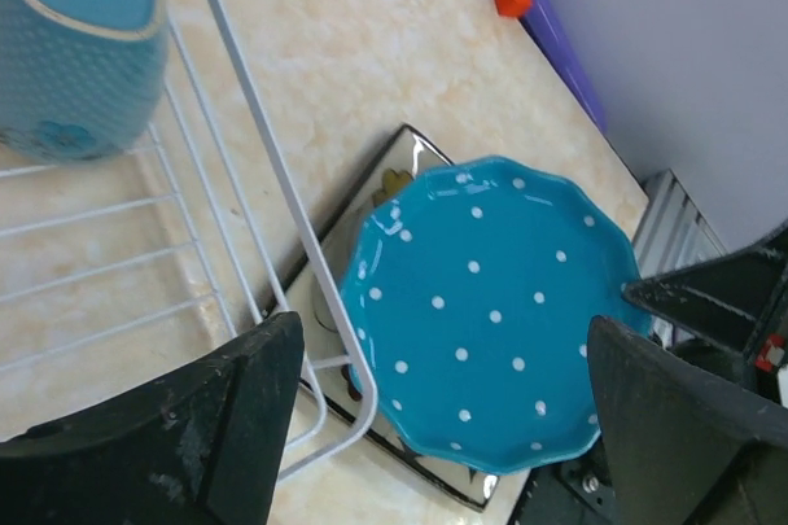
Cutting the print down the middle and keeping only the left piece, would you still have most of the blue cup?
Yes
If the image were cropped to keep only x < width / 2, would the blue cup be cut out?
No
